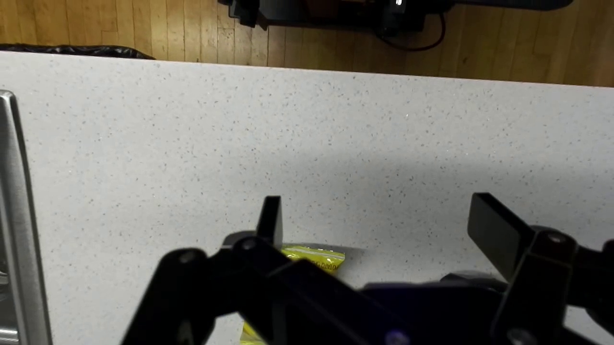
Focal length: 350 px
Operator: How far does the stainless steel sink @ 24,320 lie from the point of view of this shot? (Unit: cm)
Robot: 47.0 centimetres
